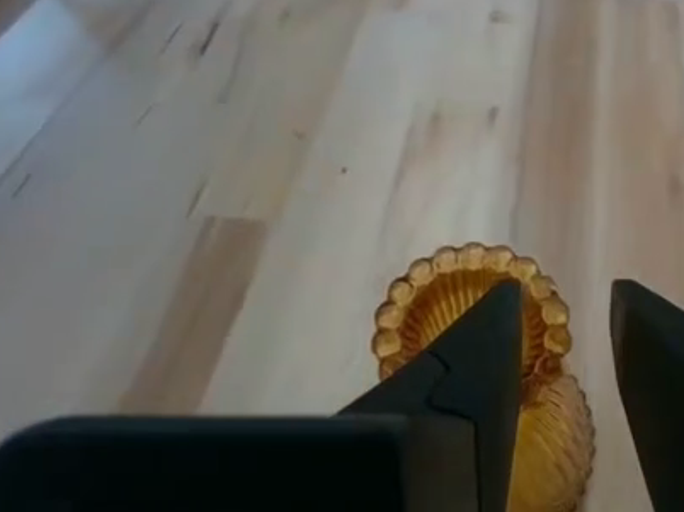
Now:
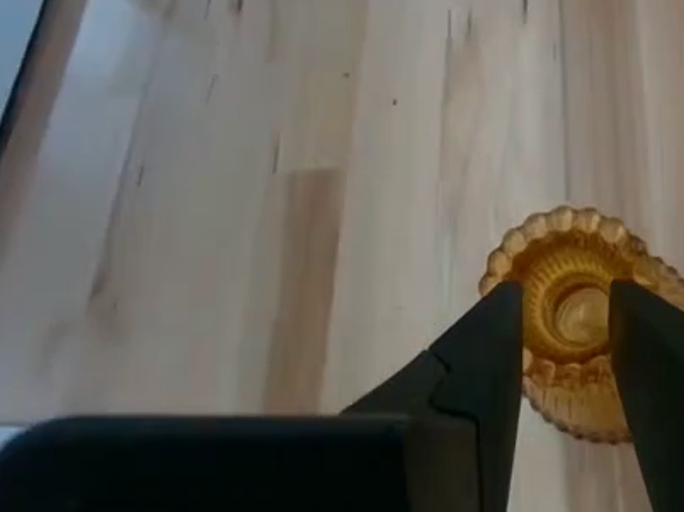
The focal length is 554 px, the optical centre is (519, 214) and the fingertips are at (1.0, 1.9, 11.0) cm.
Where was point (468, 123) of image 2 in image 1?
[417, 205]
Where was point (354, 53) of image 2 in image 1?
[314, 119]
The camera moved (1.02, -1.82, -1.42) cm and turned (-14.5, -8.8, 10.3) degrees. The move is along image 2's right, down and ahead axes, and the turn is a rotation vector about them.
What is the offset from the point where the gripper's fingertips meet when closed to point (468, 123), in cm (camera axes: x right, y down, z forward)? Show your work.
In image 1: (417, 205)
Lens distortion: small
With the camera's turn undone = (417, 205) rotated by (14.5, 8.8, -10.3) degrees = (489, 74)
Shift in y = 74 − 123 = -49 px
Pixels from centre = 74 − 214 = -140 px
Depth = (focal length × move down − pixels from centre × move ahead) ÷ shift = (554 × (-1.82) − (-140) × (-1.42)) ÷ (-49) = (-1008.28 − 198.8) ÷ (-49) = -1207.08 ÷ (-49) = 24.6 cm
Right of the camera = (x − centre x) × depth ÷ focal length = (468 − 519) × 24.6 ÷ 554 = -2.3 cm
Down from the camera = (y − centre y) × depth ÷ focal length = (123 − 214) × 24.6 ÷ 554 = -4.0 cm
From the fingertips = (right, down, depth) − fingertips = (-2.3, -4.0, 24.6) − (1.0, 1.9, 11.0) = (-3.3, -5.9, 13.6) cm
If I closed now, would that point be between the fingertips? no
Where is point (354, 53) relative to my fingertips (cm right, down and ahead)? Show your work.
In image 1: (314, 119)
Lens distortion: small
With the camera's turn undone = (314, 119) rotated by (14.5, 8.8, -10.3) degrees = (369, 7)
Shift in y = 7 − 53 = -46 px
Pixels from centre = 7 − 214 = -207 px
Depth = (focal length × move down − pixels from centre × move ahead) ÷ shift = (554 × (-1.82) − (-207) × (-1.42)) ÷ (-46) = (-1008.28 − 293.94) ÷ (-46) = -1302.22 ÷ (-46) = 28.3 cm
Right of the camera = (x − centre x) × depth ÷ focal length = (354 − 519) × 28.3 ÷ 554 = -8.4 cm
Down from the camera = (y − centre y) × depth ÷ focal length = (53 − 214) × 28.3 ÷ 554 = -8.2 cm
From the fingertips = (right, down, depth) − fingertips = (-8.4, -8.2, 28.3) − (1.0, 1.9, 11.0) = (-9.4, -10.1, 17.3) cm
If I closed now, would that point be between the fingertips? no
